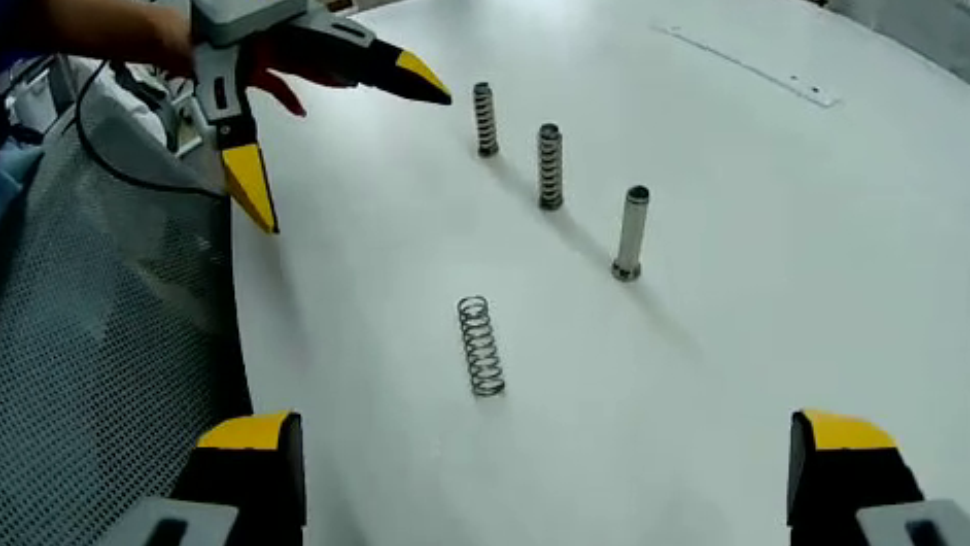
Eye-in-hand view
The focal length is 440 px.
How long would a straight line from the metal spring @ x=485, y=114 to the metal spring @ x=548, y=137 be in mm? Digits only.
81
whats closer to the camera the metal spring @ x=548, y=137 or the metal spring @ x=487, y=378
metal spring @ x=487, y=378
